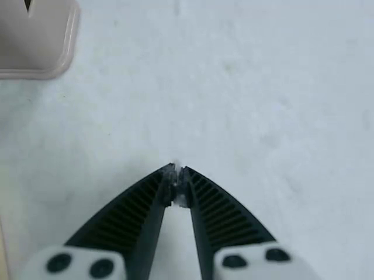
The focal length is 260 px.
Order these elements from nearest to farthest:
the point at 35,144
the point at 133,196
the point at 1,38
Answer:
the point at 133,196, the point at 1,38, the point at 35,144

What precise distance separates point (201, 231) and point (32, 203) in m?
0.128

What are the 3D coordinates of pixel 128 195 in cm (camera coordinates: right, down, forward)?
(-2.6, 2.3, 10.8)

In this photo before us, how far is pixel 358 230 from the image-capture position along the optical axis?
0.153 meters

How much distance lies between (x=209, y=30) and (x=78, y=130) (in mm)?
118

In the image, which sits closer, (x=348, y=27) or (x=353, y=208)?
(x=353, y=208)

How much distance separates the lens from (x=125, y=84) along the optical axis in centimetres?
18.8

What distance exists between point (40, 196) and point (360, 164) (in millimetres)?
201

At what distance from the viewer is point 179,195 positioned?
128 millimetres

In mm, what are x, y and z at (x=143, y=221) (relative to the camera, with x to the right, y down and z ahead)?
(-17, 29, 94)

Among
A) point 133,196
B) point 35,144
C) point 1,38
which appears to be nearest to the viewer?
point 133,196

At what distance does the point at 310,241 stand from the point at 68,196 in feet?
0.488

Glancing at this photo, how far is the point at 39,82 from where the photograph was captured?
0.188 meters

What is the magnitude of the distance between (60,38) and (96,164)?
94mm

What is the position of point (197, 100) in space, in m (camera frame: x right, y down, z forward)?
(0.003, -0.027, 0.181)

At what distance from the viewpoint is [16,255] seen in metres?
0.158

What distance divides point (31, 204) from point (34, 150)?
0.036m

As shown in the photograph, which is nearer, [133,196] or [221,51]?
[133,196]

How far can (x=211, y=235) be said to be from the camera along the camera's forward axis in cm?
8.9

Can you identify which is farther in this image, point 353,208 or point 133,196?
point 353,208

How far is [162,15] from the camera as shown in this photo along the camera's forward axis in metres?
0.203

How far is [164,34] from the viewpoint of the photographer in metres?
0.197

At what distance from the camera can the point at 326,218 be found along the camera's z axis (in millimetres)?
155
